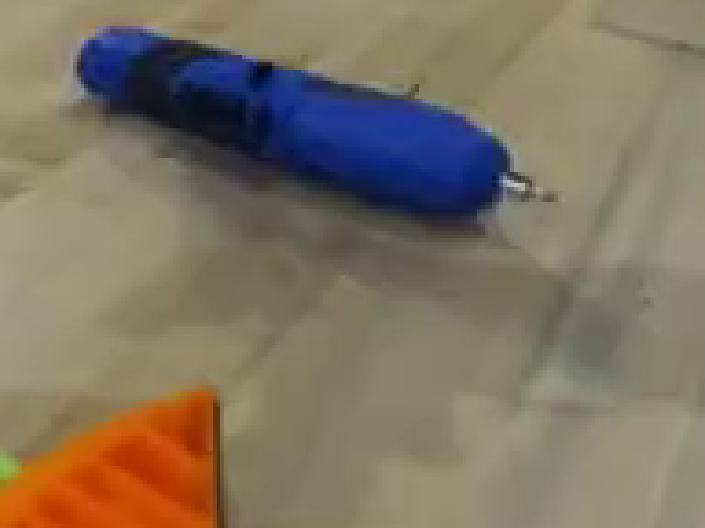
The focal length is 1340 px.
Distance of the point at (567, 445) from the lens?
47.1 centimetres
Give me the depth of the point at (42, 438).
42.2 centimetres
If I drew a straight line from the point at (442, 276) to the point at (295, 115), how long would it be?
9.8 centimetres
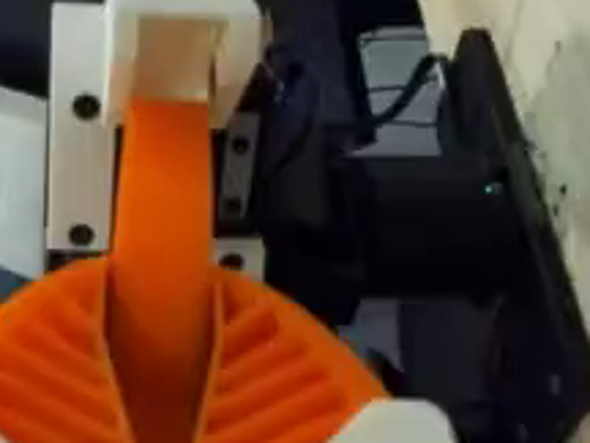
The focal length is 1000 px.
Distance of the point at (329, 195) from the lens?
43.6 centimetres
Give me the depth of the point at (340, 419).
13.5 centimetres
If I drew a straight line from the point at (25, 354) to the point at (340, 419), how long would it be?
4.5 centimetres
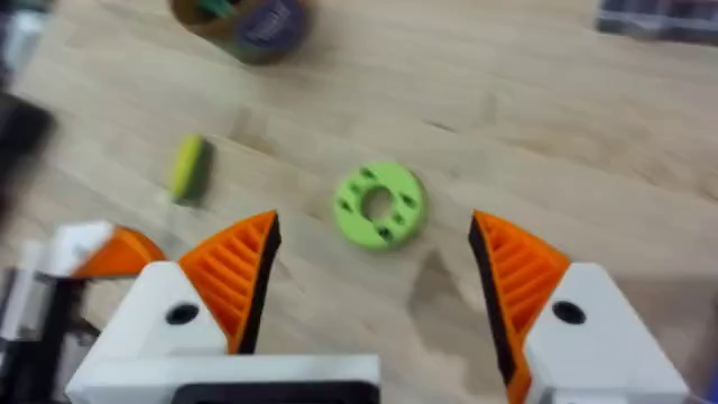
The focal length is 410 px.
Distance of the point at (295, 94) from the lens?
49.1 centimetres
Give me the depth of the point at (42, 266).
31.0 centimetres
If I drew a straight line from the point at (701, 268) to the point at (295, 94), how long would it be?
42.1 centimetres
